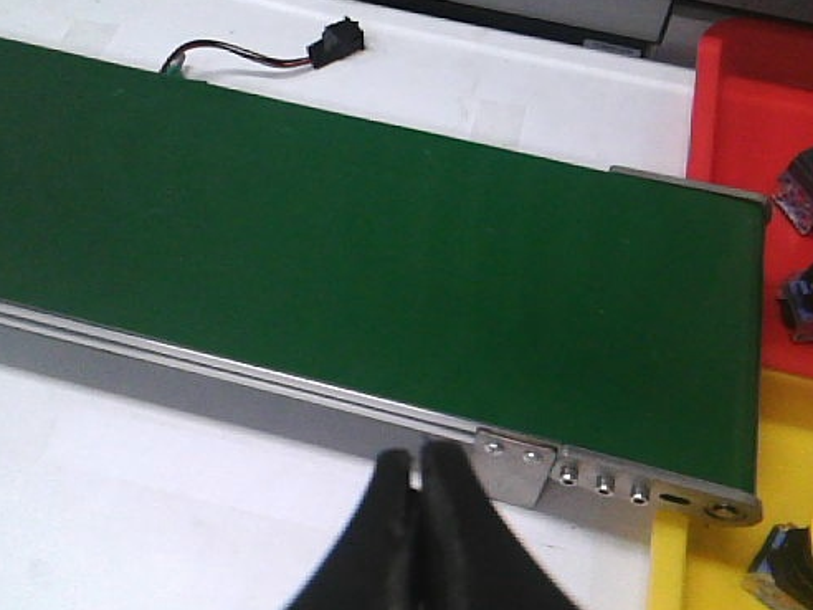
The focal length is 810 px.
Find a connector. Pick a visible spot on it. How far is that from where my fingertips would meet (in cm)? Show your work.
Where the fingertips would meet: pixel (433, 511), depth ≈ 11.7 cm
Connector: pixel (342, 38), depth ≈ 54.0 cm
Forward = object depth − fingertip depth = 54.0 − 11.7 = 42.3 cm
Right of the fingertips ≈ -4.9 cm
Down from the fingertips ≈ -19.7 cm
Straight-line distance = √(forward² + right² + down²) = √(42.3² + (-4.9)² + (-19.7)²) = 46.9 cm
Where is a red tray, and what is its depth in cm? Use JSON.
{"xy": [772, 76], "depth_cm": 53.0}
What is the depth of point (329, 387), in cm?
33.5
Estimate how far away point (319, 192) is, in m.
0.389
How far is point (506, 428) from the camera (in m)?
0.327
